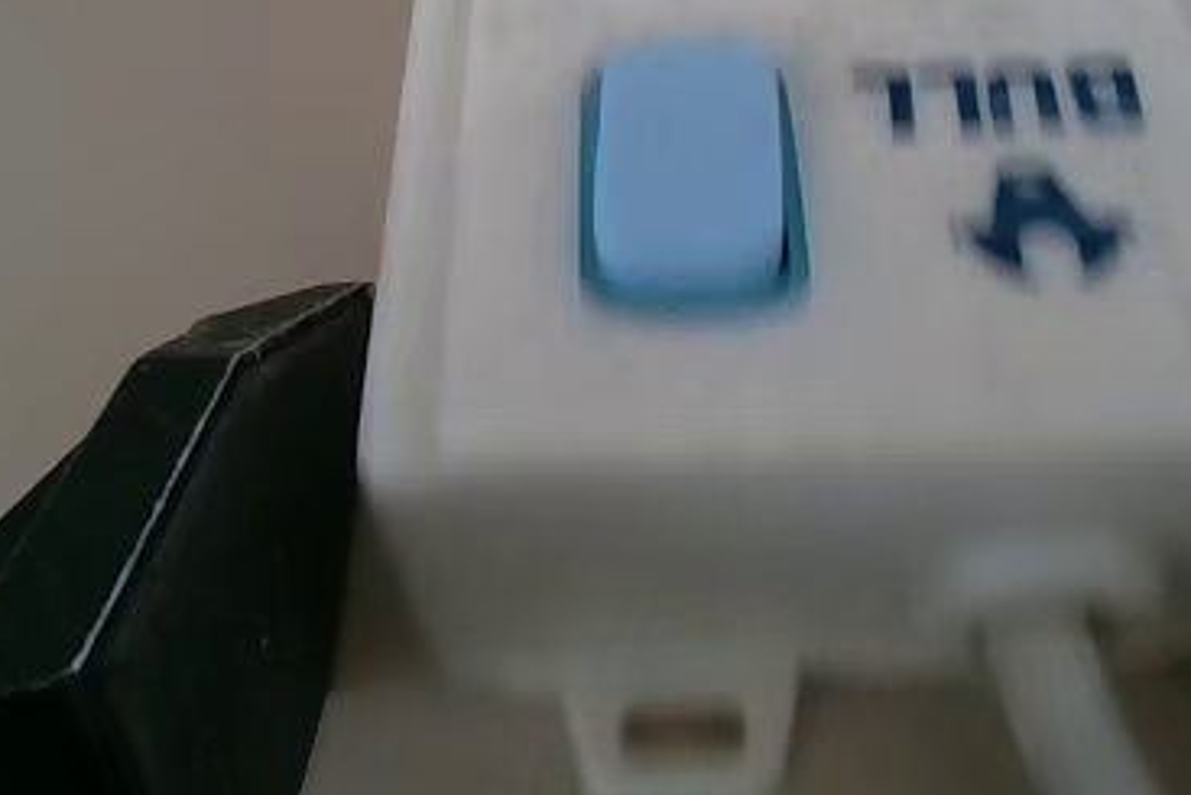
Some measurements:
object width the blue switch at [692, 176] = 1.4 centimeters.
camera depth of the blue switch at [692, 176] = 7.8 centimeters.
